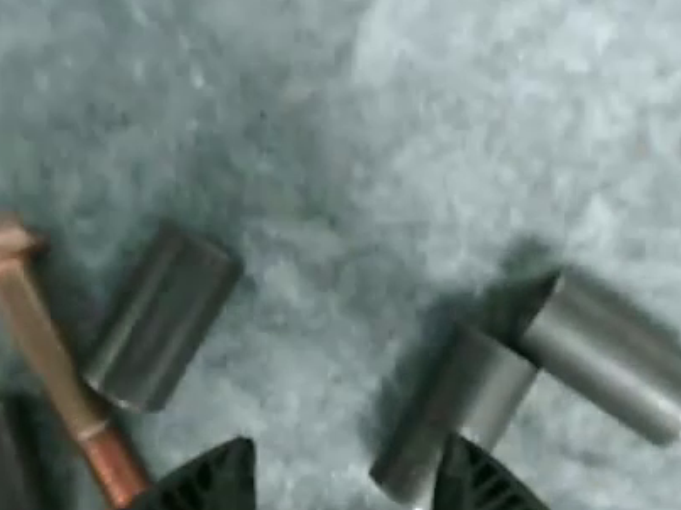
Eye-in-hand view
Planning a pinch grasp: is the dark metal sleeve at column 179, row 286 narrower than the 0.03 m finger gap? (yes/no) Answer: yes
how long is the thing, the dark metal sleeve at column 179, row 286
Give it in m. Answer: 0.035 m
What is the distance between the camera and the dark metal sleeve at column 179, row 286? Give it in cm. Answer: 14.0 cm
